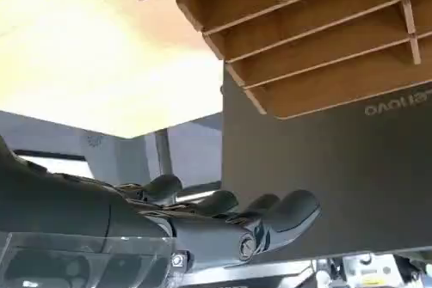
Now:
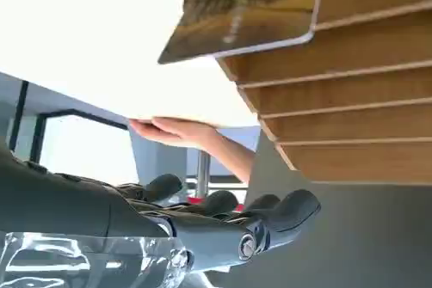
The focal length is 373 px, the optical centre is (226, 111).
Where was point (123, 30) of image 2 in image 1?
[73, 25]
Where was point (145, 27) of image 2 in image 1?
[94, 17]
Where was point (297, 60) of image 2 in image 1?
out of view
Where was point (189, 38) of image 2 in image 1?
out of view
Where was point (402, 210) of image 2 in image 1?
[362, 137]
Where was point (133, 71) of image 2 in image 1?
[86, 71]
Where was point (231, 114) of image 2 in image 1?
[188, 104]
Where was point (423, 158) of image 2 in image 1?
[371, 73]
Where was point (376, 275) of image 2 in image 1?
[352, 197]
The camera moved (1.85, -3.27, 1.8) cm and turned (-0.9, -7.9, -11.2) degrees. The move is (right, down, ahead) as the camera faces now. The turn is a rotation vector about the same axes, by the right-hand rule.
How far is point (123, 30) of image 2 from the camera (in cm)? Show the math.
In image 1: (73, 25)
Lens distortion: small
Without the rotation = (73, 25) rotated by (0.9, 7.9, 11.2) degrees = (148, 0)
Shift in y = 0 − 30 = -30 px
Pixels from centre = 0 − 111 = -111 px
Depth = (focal length × move down − pixels from centre × move ahead) ÷ shift = (373 × (-3.27) − (-111) × 1.8) ÷ (-30) = (-1219.71 − (-199.8)) ÷ (-30) = -1019.91 ÷ (-30) = 34.0 cm
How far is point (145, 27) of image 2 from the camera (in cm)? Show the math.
In image 1: (94, 17)
Lens distortion: small
Without the rotation = (94, 17) rotated by (0.9, 7.9, 11.2) degrees = (169, -4)
Shift in y = -4 − 27 = -31 px
Pixels from centre = -4 − 111 = -115 px
Depth = (focal length × move down − pixels from centre × move ahead) ÷ shift = (373 × (-3.27) − (-115) × 1.8) ÷ (-31) = (-1219.71 − (-207)) ÷ (-31) = -1012.71 ÷ (-31) = 32.7 cm
